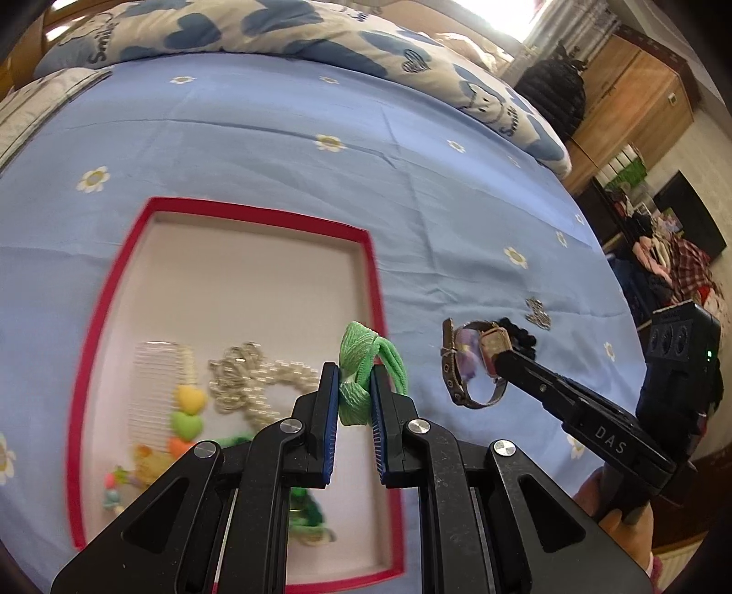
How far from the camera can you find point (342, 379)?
11.4 centimetres

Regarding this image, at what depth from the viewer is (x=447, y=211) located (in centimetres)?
37.0

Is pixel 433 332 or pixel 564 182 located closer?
pixel 433 332

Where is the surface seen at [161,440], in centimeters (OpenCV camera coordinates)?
(-12.3, 8.9, 13.4)

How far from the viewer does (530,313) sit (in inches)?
13.53

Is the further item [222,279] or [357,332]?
[222,279]

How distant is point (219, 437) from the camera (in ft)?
0.50

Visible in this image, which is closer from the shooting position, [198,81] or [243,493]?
[243,493]

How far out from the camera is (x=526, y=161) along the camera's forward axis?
0.74 meters

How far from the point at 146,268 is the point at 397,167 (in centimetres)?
35.0

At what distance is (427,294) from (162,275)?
0.25m

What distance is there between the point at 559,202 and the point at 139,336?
1034mm

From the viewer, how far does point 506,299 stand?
334 mm

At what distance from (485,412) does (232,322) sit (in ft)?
0.78

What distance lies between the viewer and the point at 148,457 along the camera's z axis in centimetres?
10.9

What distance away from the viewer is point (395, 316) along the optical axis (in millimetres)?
254

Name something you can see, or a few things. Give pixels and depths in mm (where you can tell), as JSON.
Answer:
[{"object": "red-edged tray", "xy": [256, 214], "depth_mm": 232}, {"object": "watch", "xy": [476, 365]}, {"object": "pearl bracelet", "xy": [260, 379]}, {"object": "patterned quilt", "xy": [274, 32]}, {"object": "green hair tie", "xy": [366, 360]}, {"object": "clear comb", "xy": [153, 379]}]

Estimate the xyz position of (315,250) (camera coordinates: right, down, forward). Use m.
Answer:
(-0.035, -0.047, 0.258)
